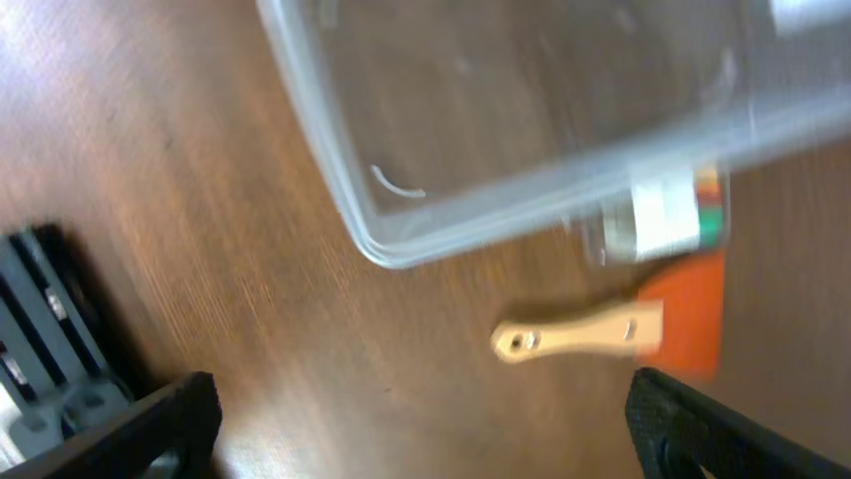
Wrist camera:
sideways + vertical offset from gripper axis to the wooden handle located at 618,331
14.3 centimetres to the right, 13.0 centimetres down
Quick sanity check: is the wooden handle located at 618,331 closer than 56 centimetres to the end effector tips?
Yes
